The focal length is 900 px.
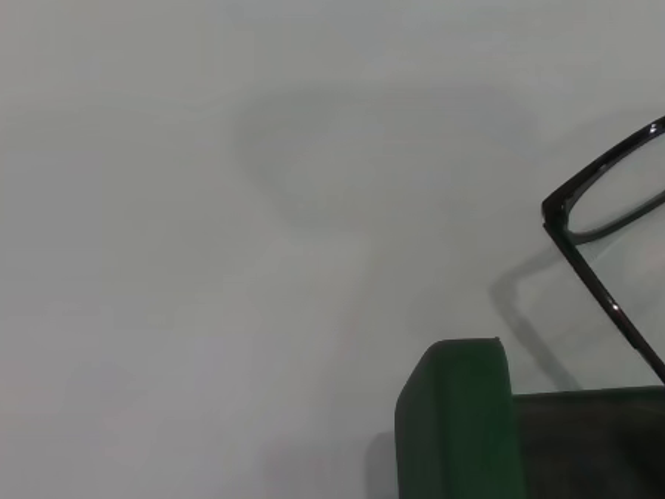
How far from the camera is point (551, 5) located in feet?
1.074

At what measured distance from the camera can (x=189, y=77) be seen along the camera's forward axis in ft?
1.154

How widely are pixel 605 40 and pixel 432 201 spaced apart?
0.082m

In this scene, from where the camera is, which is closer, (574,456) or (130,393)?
(574,456)

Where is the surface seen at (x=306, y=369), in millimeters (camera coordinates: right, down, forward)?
(-8, 40, 295)

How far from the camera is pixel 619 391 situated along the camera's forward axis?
0.255 m

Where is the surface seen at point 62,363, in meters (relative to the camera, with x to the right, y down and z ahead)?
(-0.096, 0.041, 0.315)

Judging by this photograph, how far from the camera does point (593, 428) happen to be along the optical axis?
0.254m

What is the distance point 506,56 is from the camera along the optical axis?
323mm

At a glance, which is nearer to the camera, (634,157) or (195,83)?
(634,157)

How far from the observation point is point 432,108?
322mm

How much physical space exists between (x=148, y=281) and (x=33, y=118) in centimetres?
9.5

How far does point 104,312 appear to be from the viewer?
1.049 feet

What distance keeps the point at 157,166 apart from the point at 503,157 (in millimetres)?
128

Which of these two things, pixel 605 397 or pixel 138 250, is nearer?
pixel 605 397

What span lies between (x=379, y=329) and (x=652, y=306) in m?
0.082

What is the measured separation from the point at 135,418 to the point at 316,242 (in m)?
0.086

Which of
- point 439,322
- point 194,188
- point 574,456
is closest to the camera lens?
point 574,456

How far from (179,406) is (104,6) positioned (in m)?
0.179

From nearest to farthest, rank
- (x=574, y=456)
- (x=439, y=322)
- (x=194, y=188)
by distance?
1. (x=574, y=456)
2. (x=439, y=322)
3. (x=194, y=188)

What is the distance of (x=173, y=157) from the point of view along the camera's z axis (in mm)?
339

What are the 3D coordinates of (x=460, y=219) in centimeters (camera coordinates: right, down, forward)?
(4.2, -1.0, 30.3)

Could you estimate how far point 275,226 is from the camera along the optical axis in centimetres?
31.8
